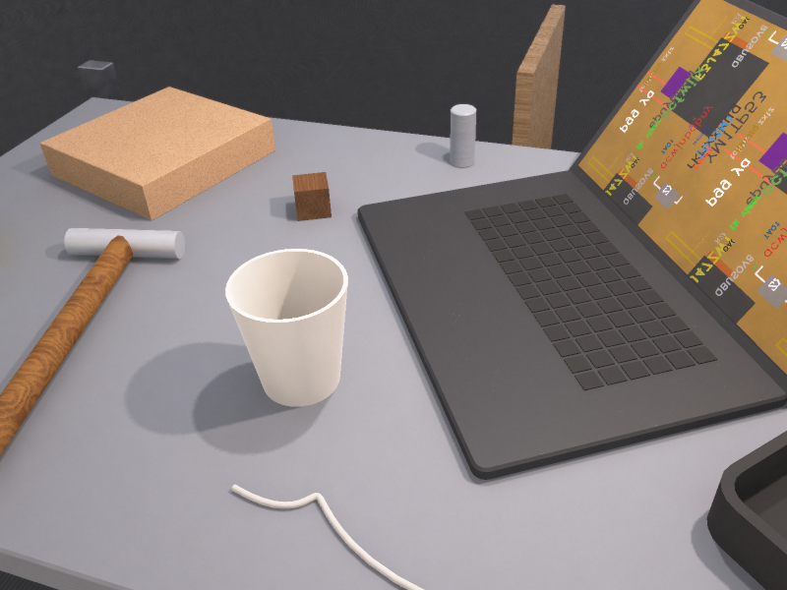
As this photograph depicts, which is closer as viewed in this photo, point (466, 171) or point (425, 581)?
point (425, 581)

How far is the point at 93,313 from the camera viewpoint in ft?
2.145

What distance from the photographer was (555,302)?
2.092 feet

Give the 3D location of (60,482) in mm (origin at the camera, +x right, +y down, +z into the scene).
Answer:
(-230, 130, 521)

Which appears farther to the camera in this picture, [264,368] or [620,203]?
[620,203]

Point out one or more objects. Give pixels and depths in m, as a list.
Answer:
- cube (312, 196): 0.763 m
- cylinder (462, 135): 0.830 m

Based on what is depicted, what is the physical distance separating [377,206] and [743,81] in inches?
14.01

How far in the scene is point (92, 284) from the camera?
662 millimetres

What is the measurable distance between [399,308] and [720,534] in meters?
0.303

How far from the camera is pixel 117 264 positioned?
695 mm

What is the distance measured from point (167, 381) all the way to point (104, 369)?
0.057m

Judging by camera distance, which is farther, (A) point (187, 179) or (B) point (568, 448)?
(A) point (187, 179)

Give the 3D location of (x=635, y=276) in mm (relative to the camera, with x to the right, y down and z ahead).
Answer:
(212, -16, 663)

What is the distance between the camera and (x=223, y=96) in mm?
3419

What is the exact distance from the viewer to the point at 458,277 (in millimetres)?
672

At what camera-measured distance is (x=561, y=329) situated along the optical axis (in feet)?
1.999

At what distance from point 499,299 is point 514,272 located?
0.134 feet

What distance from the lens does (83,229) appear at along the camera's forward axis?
730 mm
